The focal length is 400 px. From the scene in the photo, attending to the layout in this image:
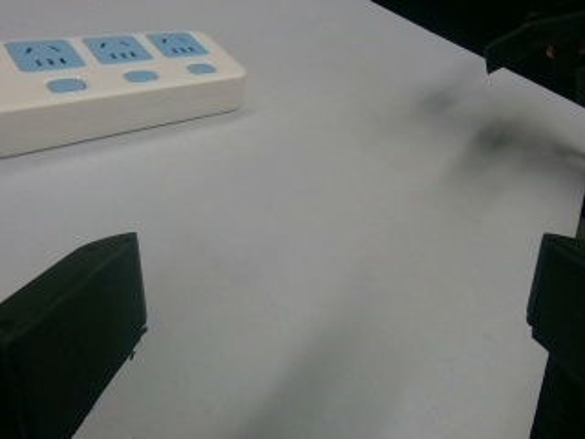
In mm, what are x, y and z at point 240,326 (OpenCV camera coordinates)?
(-23, 48, 177)

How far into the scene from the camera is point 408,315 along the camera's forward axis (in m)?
0.206

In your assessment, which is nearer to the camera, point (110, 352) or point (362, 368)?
point (110, 352)

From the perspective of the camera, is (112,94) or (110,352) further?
(112,94)

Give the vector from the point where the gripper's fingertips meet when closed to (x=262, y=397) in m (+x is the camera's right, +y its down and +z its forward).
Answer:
(-0.024, 0.065, 0.047)

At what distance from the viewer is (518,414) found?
183mm

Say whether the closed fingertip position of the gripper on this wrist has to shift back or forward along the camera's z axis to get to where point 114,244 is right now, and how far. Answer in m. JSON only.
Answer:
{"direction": "back", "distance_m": 0.030}

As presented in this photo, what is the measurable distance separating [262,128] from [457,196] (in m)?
0.153

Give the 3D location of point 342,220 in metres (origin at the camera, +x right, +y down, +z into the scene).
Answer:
(0.031, 0.001, 0.242)

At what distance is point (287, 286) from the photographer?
19.9 centimetres

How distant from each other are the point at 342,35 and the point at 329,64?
0.289 ft

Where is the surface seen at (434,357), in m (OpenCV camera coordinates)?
(0.070, 0.068, 0.193)

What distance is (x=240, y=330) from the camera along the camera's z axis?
17.7 cm

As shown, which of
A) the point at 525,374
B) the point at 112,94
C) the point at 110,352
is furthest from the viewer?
the point at 112,94

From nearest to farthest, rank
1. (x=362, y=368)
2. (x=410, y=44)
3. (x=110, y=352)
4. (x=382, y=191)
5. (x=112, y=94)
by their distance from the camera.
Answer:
(x=110, y=352)
(x=362, y=368)
(x=112, y=94)
(x=382, y=191)
(x=410, y=44)

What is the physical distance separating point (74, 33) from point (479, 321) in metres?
0.354

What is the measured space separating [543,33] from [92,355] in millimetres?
378

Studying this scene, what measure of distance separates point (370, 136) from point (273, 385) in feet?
0.717

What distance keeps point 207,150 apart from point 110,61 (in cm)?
8.0

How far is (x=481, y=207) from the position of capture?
0.958 ft

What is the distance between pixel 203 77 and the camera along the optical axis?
260 mm

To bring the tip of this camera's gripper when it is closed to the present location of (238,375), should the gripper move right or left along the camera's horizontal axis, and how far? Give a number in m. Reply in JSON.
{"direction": "left", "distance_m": 0.034}

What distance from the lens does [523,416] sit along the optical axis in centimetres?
18.3

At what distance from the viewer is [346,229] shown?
0.781 feet

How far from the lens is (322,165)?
27.6cm

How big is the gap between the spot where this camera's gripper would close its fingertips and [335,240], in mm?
118

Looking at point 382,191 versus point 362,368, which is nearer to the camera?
point 362,368
